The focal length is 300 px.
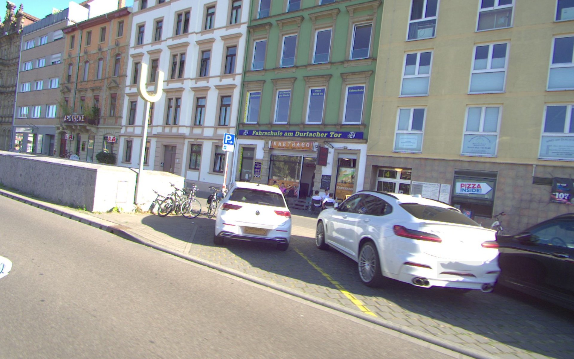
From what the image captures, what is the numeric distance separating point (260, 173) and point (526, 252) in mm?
15428

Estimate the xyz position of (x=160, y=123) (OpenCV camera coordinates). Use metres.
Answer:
(-10.63, -5.15, 24.45)

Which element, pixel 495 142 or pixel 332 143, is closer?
pixel 495 142

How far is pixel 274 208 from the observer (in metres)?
6.42

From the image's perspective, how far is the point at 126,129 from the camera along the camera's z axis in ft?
89.3

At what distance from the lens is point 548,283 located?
471 centimetres

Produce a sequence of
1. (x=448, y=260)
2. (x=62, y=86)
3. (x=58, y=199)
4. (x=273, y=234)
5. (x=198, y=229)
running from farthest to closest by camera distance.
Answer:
(x=62, y=86)
(x=58, y=199)
(x=198, y=229)
(x=273, y=234)
(x=448, y=260)

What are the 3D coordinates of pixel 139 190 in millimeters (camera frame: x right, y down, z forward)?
(-4698, 77, 9303)

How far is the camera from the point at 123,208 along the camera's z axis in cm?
905

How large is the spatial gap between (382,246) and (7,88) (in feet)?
193

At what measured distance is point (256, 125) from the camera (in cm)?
1936

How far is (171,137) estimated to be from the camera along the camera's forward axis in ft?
77.0

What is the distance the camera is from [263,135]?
62.5 ft

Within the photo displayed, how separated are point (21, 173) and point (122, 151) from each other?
17567 millimetres

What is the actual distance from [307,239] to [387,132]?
851cm

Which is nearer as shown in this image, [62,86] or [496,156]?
[496,156]

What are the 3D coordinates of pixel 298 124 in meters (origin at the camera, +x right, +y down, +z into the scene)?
(0.61, -3.71, 18.00)

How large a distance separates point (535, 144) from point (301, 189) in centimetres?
1161

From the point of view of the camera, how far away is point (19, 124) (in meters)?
39.9

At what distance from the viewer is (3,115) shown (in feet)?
142

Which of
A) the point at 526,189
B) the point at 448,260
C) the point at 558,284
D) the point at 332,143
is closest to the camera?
the point at 448,260

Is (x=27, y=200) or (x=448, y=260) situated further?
(x=27, y=200)

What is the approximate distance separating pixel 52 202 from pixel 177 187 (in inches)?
148
